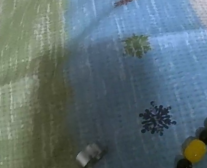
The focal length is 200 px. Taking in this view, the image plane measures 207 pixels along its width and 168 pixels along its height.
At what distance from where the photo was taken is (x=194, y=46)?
138 millimetres

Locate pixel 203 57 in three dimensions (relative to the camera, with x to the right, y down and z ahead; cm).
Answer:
(7.1, -2.3, 13.3)

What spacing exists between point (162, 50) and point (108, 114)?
62 mm

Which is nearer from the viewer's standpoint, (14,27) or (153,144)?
(153,144)

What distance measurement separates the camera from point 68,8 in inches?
7.40

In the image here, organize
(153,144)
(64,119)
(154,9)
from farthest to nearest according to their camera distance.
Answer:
1. (154,9)
2. (64,119)
3. (153,144)

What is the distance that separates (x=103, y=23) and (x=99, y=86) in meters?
0.06

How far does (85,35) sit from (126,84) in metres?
0.06

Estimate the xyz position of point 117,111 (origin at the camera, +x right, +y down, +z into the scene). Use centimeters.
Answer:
(0.9, 1.8, 12.9)

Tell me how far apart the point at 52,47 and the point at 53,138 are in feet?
0.26

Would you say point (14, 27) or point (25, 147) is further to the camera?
point (14, 27)

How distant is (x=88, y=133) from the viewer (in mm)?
126

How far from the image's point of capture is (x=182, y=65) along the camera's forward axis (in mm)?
133

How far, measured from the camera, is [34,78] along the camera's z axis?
15.5 cm

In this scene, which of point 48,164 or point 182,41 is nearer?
point 48,164

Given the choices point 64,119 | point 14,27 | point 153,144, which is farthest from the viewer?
point 14,27

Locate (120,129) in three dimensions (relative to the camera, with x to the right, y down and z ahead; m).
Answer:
(0.011, 0.029, 0.122)

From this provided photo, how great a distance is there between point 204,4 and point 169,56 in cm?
7.4

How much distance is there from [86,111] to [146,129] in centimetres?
4.2

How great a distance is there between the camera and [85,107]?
0.442 feet

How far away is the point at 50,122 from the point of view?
0.442 ft

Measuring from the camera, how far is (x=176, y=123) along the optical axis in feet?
0.38

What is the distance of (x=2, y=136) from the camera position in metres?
0.14
